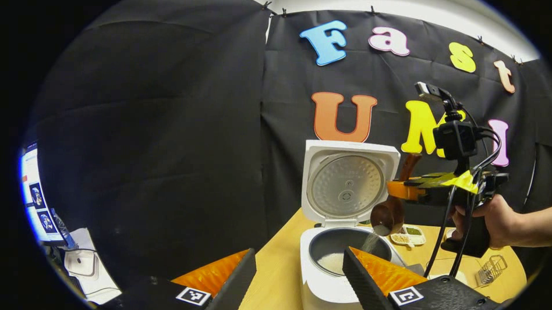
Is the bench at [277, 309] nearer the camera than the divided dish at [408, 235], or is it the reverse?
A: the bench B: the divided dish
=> A
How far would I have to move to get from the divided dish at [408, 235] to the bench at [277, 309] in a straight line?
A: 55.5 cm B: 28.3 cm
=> A
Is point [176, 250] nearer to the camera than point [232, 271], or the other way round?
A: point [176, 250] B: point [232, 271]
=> B
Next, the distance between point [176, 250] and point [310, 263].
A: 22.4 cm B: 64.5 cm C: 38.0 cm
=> B
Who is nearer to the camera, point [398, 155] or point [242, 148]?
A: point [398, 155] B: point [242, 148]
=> A
